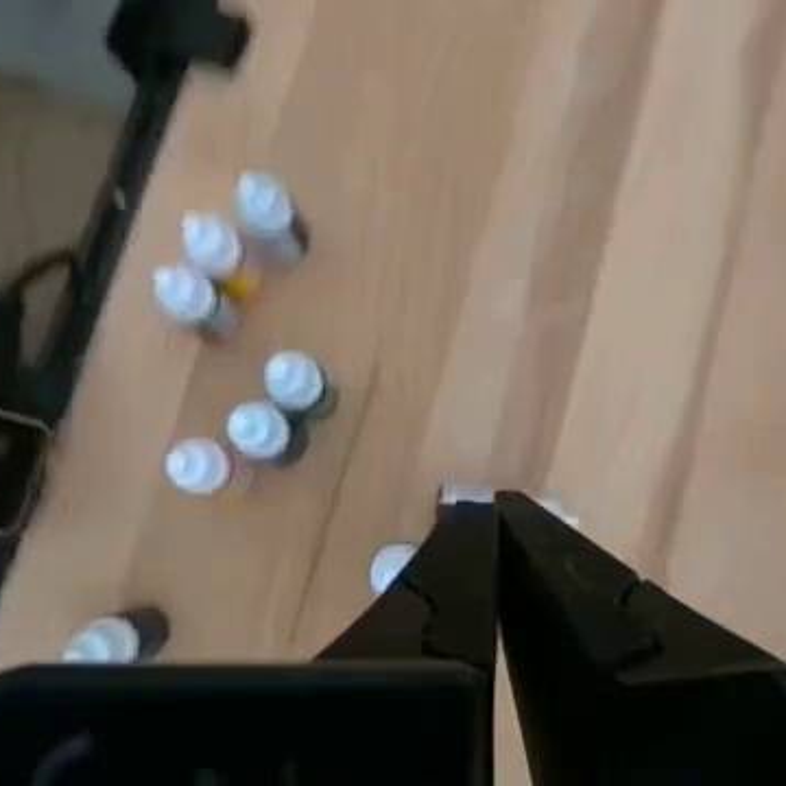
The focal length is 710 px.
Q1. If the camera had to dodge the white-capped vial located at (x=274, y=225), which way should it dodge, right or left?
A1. Right

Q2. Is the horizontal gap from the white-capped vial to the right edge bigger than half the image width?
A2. Yes

